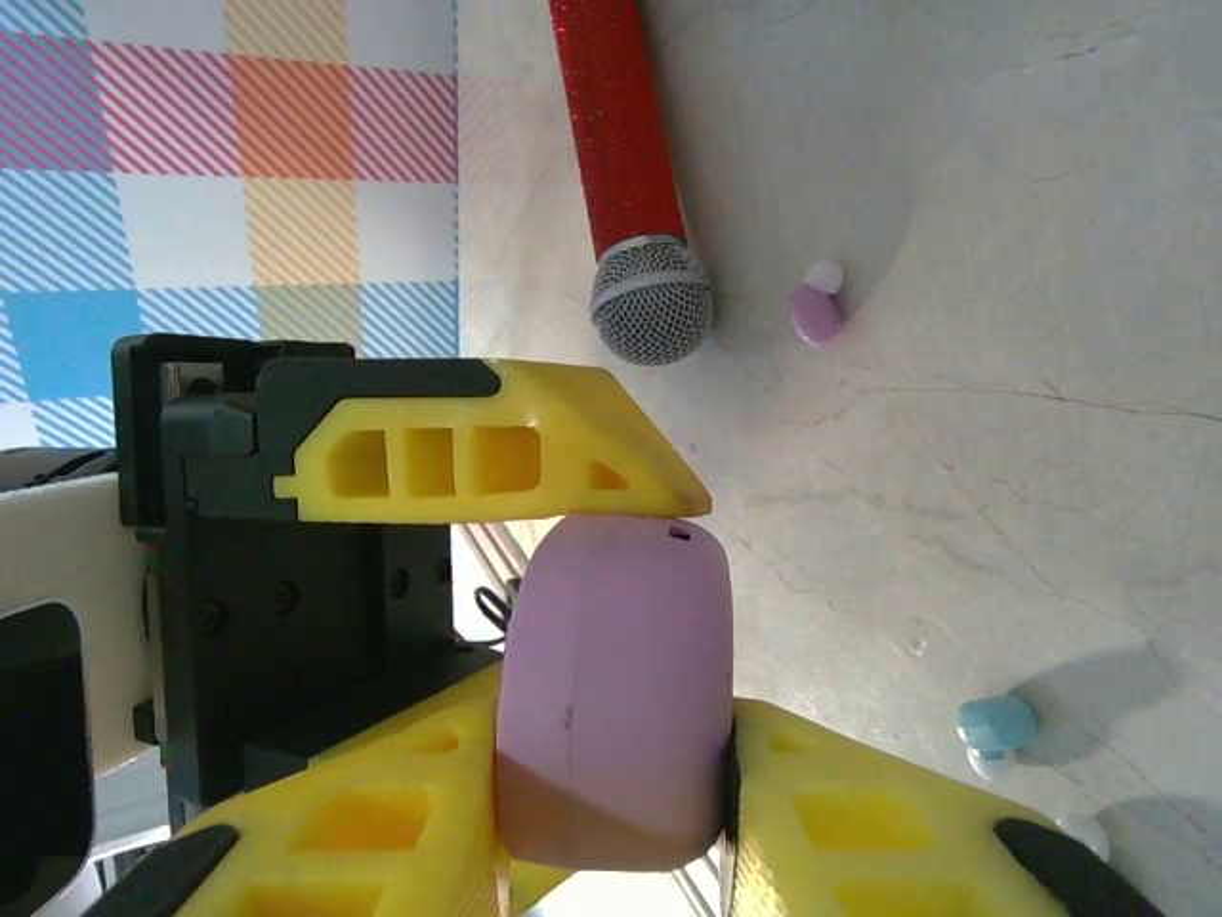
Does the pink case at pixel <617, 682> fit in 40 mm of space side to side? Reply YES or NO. YES.
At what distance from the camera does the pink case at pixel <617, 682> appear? The estimated depth of the pink case at pixel <617, 682> from the camera is 78 mm.
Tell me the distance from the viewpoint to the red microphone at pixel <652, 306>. The distance from the camera to the red microphone at pixel <652, 306> is 287 mm.
